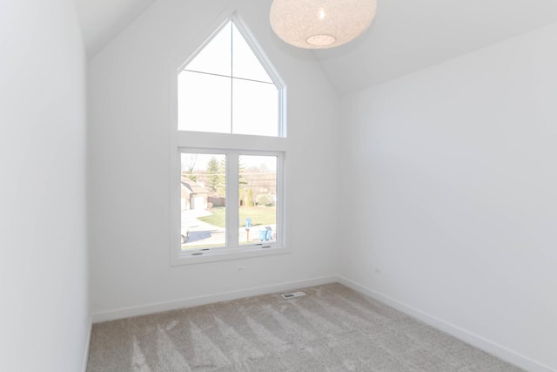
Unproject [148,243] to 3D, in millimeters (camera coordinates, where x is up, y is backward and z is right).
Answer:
(-612, -3393, -1386)

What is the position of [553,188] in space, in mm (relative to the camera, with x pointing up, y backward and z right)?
(-19, -2338, 2016)

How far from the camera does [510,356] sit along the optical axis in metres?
2.57

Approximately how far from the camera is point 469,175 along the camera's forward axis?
288 cm

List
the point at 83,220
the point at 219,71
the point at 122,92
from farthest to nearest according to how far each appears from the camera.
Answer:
the point at 219,71 → the point at 122,92 → the point at 83,220

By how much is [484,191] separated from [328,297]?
2.11 metres

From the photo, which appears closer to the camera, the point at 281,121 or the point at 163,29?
the point at 163,29

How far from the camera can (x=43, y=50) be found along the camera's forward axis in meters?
1.22

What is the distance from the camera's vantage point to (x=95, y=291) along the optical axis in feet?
10.4

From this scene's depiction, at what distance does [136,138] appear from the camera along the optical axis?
3.32m

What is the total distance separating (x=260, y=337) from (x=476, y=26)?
329cm

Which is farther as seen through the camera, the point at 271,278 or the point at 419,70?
the point at 271,278

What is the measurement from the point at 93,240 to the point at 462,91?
12.5 ft

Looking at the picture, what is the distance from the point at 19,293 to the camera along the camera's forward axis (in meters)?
0.90

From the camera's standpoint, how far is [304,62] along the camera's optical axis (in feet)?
13.9

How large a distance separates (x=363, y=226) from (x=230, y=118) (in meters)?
2.17

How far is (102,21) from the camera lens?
2584 mm

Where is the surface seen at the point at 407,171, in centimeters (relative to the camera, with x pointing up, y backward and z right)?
(16, -349, 142)

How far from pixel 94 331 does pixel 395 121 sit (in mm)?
3771

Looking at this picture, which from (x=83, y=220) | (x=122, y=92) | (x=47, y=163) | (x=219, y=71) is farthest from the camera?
(x=219, y=71)

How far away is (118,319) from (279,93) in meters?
3.23

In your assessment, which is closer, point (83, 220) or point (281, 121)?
point (83, 220)

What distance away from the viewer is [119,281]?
327 cm
